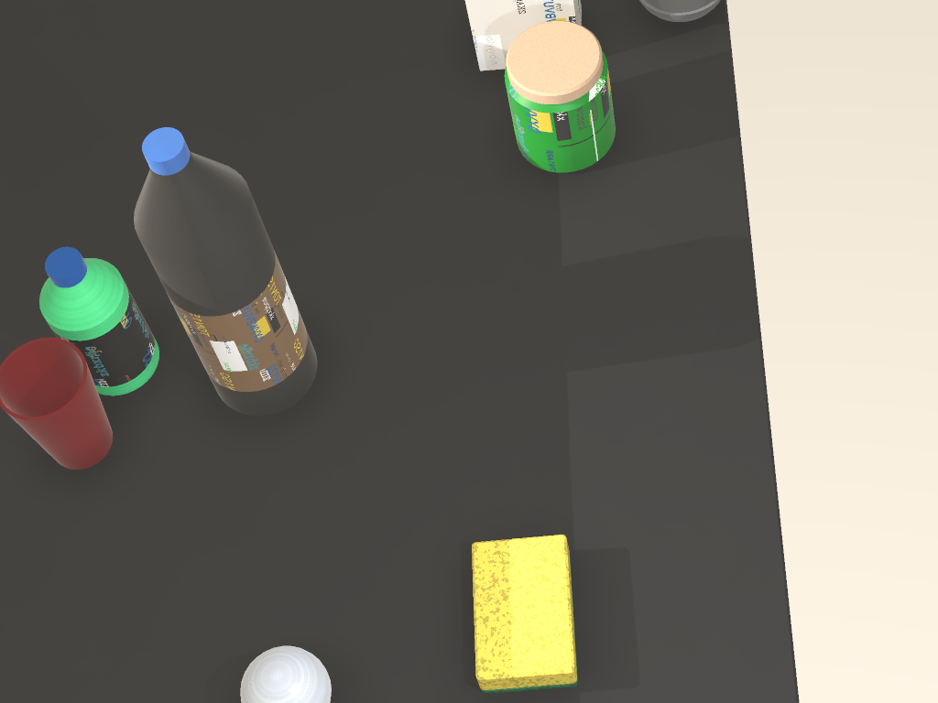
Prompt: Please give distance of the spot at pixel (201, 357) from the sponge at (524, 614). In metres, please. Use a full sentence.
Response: The vector from the spot at pixel (201, 357) to the sponge at (524, 614) has a length of 0.33 m.

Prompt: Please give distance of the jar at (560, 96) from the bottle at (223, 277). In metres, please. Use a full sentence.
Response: The vector from the jar at (560, 96) to the bottle at (223, 277) has a length of 0.34 m.

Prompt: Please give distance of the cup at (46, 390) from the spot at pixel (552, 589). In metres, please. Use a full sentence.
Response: The vector from the cup at (46, 390) to the spot at pixel (552, 589) has a length of 0.45 m.

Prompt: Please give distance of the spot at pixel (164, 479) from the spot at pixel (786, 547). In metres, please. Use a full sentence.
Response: The vector from the spot at pixel (164, 479) to the spot at pixel (786, 547) has a length of 0.94 m.

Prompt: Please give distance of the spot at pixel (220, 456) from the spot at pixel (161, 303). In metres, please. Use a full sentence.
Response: The vector from the spot at pixel (220, 456) to the spot at pixel (161, 303) has a length of 0.16 m.

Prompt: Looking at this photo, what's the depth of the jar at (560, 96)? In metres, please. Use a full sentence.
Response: Looking through the camera, the jar at (560, 96) is about 1.58 m away.

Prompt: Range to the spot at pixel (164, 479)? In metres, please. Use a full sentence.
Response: The camera sees the spot at pixel (164, 479) at a depth of 1.57 m.

